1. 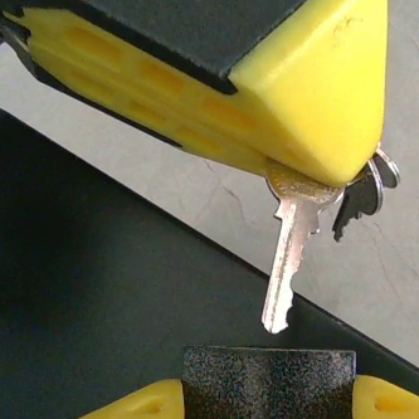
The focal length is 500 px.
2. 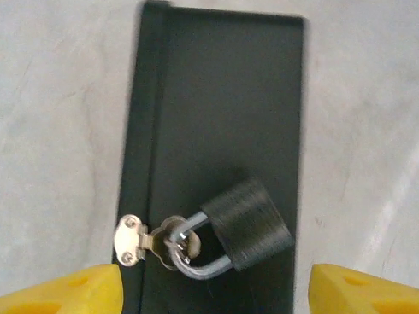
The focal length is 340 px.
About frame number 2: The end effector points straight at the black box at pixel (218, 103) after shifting 2 millimeters right and 24 millimeters up.
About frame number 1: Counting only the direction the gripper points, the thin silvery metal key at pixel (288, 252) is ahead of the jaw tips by 12 millimeters.
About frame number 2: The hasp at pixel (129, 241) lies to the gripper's left.
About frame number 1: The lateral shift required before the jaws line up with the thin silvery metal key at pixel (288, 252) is 3 millimeters right.
